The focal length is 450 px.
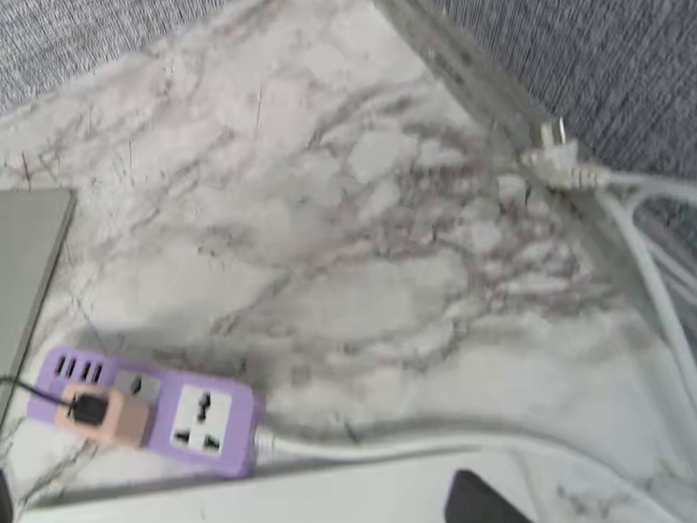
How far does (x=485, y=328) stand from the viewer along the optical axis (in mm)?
319

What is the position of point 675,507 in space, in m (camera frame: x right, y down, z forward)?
(0.154, 0.114, 0.277)

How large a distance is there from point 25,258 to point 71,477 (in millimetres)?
181

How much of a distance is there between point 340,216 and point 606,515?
220 mm

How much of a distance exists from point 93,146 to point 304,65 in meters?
0.225

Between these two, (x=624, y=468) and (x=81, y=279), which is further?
(x=81, y=279)

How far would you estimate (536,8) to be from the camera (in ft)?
1.351

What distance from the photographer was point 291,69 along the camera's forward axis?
0.435m

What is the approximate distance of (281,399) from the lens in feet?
0.983

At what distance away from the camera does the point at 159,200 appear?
1.224ft

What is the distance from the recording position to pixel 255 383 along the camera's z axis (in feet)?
0.999

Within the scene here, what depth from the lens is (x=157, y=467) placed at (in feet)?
0.915

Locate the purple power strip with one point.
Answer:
(147,404)

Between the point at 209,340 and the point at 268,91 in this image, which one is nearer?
the point at 209,340

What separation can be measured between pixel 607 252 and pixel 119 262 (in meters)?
0.351

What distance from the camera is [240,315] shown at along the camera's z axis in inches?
12.81

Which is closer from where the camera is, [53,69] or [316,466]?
[316,466]

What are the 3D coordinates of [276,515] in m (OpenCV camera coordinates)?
(-0.043, 0.135, 0.258)
